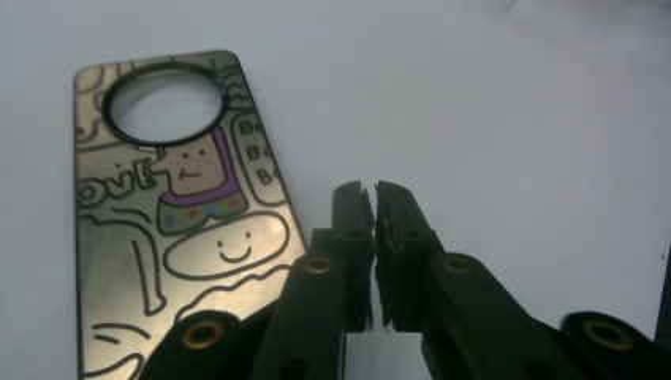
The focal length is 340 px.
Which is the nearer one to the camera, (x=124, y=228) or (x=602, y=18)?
(x=124, y=228)

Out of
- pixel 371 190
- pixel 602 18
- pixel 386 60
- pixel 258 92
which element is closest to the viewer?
pixel 371 190

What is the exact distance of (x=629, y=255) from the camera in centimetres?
16.8

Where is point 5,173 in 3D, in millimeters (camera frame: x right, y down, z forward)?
(-143, -7, 148)

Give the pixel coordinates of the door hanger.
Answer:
(170,230)

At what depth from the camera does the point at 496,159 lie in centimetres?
18.9

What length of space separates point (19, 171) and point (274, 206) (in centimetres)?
11.4

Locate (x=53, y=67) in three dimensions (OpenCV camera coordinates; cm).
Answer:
(-15.2, -6.6, 18.3)

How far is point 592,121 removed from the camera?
217mm

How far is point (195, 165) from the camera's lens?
0.147 metres

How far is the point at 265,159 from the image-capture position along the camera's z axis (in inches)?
6.04

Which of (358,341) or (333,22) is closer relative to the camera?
(358,341)

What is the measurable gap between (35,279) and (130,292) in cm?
4.3

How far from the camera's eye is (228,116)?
164 millimetres

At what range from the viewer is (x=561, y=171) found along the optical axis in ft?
0.627

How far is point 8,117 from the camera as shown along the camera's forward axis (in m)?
0.163

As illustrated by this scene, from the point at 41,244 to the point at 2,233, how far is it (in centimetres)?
1.6

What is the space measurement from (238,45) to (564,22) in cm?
25.9
